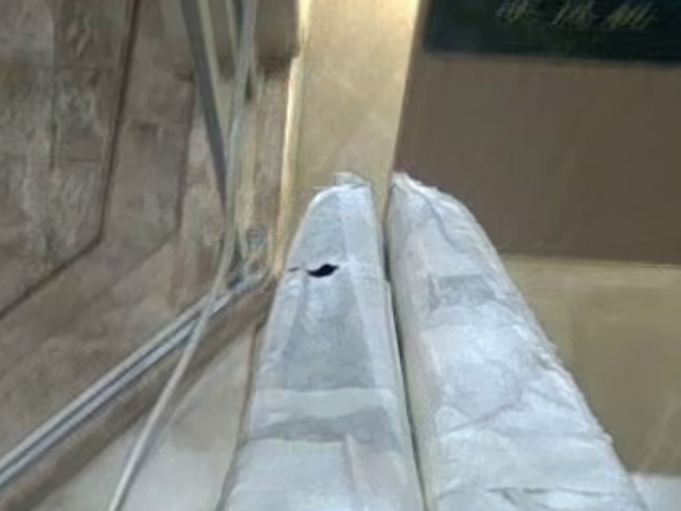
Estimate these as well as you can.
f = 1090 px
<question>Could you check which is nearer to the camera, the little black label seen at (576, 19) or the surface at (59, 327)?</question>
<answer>the little black label seen at (576, 19)</answer>
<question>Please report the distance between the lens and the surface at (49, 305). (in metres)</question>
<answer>around 0.663 metres</answer>
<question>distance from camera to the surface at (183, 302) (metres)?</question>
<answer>around 0.663 metres</answer>
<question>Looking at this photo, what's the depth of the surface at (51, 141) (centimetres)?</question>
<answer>around 70.7 centimetres</answer>
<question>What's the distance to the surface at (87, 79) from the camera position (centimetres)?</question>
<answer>around 72.6 centimetres</answer>
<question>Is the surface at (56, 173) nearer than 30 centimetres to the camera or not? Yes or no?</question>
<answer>no</answer>
